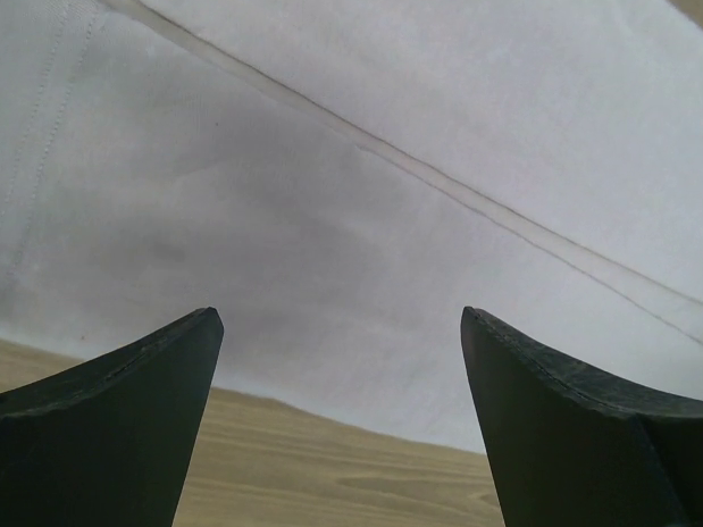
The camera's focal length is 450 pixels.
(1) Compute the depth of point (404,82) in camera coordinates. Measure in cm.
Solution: 17.2 cm
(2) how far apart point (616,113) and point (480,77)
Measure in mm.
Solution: 71 mm
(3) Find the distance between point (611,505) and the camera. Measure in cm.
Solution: 6.6 cm
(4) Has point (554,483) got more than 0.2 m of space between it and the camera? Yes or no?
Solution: no
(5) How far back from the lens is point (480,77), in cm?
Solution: 17.8 cm
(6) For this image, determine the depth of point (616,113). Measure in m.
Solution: 0.199 m
